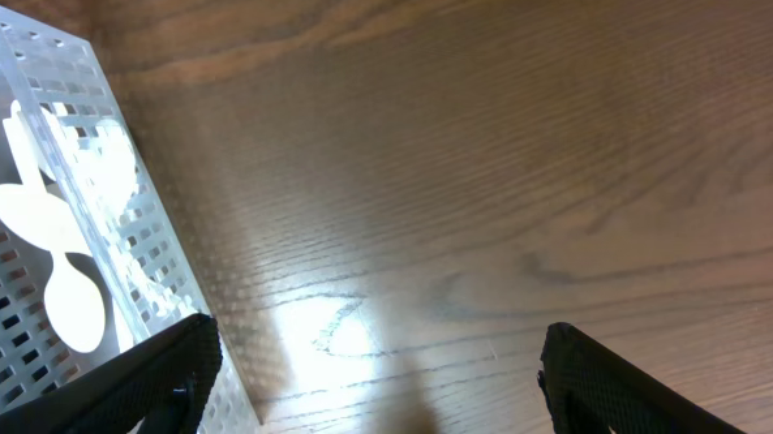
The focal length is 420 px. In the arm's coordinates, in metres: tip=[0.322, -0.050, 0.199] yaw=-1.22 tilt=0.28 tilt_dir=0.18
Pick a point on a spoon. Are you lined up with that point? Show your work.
Spoon: at (73, 301)
Where the gripper would land: (365, 201)
Gap right in the image ~ -0.210 m
Gap up in the image ~ -0.072 m
Image right, in the arm's axes = (cos(yaw), sin(yaw)) = (cos(-1.22), sin(-1.22)) = (0.344, -0.939)
Image up, in the arm's axes = (-sin(yaw), cos(yaw)) = (0.939, 0.344)
Move = gap right * image right + gap up * image up = -0.210 * (0.344, -0.939) + (-0.072) * (0.939, 0.344) = (-0.140, 0.172) m
Goal = tip + move = (0.322, -0.050) + (-0.140, 0.172) = (0.182, 0.122) m
Distance to move = sqrt((-0.140)**2 + 0.172**2) = 0.222 m
Lined up (within 0.02 m)? 0.222 >= 0.02, so no
